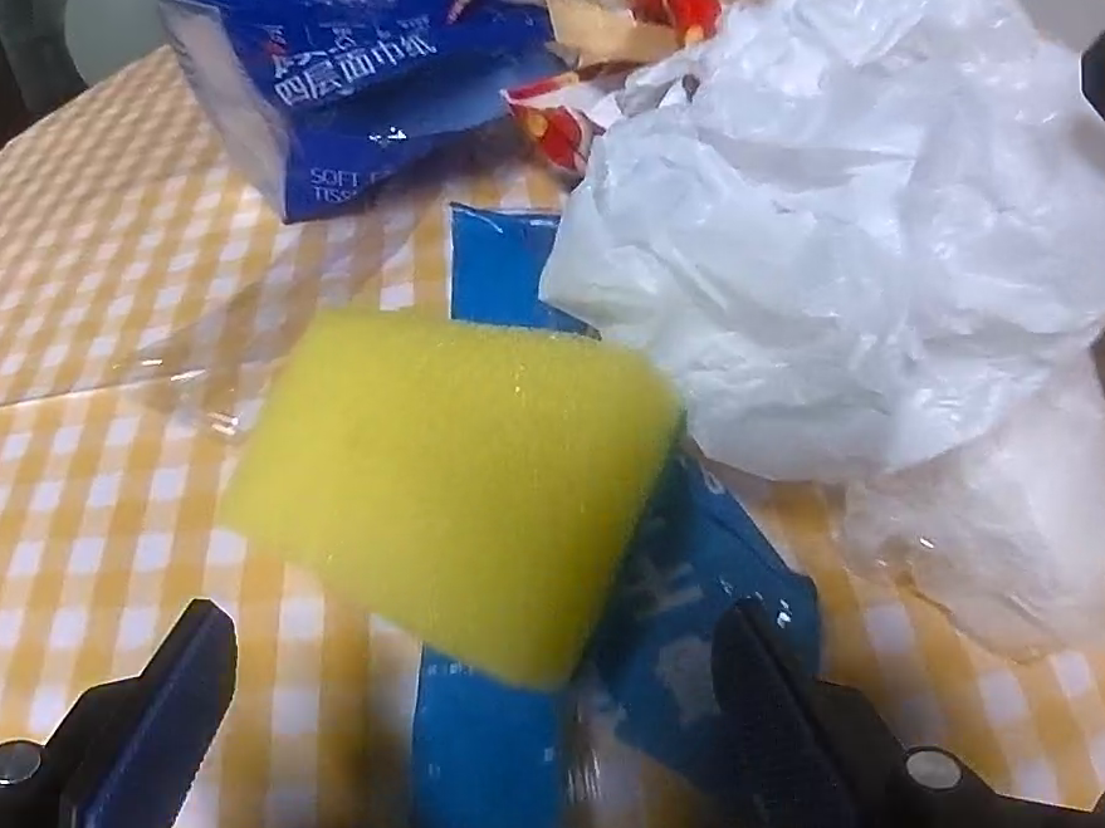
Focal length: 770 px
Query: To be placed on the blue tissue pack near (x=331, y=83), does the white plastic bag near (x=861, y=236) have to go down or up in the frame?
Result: up
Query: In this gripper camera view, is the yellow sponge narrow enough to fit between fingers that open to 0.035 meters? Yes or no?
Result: no
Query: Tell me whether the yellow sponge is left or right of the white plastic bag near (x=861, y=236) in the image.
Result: left
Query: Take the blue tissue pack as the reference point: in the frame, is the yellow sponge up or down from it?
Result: down
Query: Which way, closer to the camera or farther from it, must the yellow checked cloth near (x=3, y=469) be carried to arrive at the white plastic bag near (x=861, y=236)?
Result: closer
